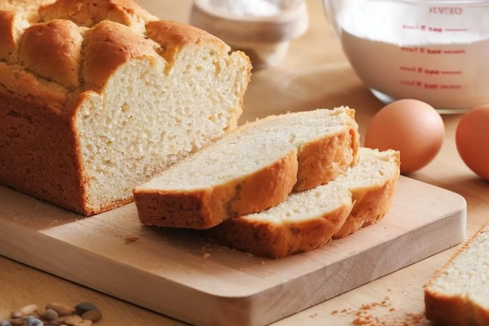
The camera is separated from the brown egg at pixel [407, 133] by 919 millimeters.
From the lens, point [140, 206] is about 845 millimeters away.
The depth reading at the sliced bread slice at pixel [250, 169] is 832 millimeters.
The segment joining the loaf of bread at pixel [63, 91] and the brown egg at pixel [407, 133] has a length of 206 millimeters.
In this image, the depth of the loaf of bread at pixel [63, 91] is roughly 862 millimeters.
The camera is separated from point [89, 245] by 835 millimeters.
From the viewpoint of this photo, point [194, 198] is 822 millimeters away.
